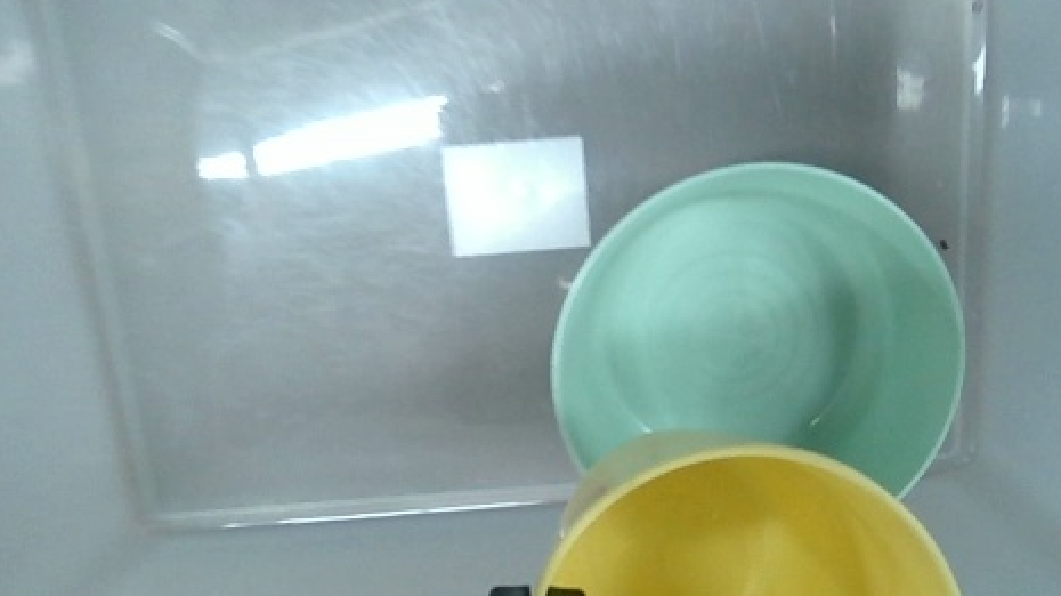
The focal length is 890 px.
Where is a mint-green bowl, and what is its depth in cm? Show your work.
Position in the image: (767, 302)
Edges: (565, 304), (961, 339)
Apparent span = √((961 − 565)² + (339 − 304)²) = 398 px
True span ≈ 12.1 cm
Distance = focal length × true span / apparent span = 890 × 12.1 / 398 = 27.1 cm
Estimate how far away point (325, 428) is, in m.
0.306
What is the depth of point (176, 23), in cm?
27.2
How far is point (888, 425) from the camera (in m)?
0.281
